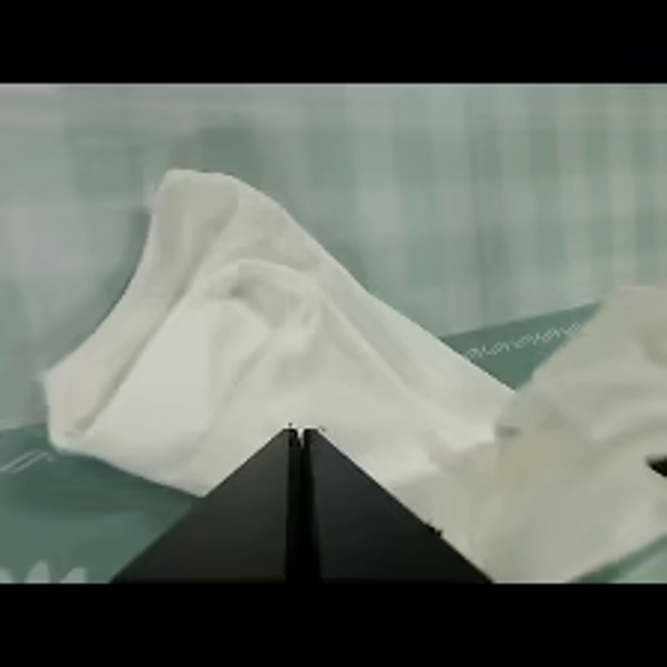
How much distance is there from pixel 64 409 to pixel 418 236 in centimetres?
28.5

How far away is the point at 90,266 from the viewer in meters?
0.388

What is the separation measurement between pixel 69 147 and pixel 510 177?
361 millimetres

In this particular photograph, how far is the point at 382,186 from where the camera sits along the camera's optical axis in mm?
507

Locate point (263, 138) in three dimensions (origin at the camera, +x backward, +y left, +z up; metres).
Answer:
(-0.446, 0.029, 0.129)

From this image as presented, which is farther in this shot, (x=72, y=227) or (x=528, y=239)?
(x=528, y=239)

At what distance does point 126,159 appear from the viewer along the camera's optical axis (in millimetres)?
395

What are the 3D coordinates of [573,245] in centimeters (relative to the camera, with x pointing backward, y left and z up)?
(-64.4, -23.6, 9.0)

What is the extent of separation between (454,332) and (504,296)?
0.066 m

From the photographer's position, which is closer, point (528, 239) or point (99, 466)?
point (99, 466)

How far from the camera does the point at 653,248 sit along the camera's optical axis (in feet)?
2.376

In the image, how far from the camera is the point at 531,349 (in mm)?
617

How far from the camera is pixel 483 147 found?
56.6 cm

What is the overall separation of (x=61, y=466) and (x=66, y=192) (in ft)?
0.483

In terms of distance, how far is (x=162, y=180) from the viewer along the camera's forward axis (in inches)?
16.10

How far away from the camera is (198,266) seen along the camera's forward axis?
0.409m

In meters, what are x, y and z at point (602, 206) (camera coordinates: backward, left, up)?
(-0.667, -0.273, 0.129)

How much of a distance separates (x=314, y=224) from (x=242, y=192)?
0.226 ft

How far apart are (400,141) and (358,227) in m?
0.074

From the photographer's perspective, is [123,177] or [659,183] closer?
[123,177]

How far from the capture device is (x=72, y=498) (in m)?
0.393
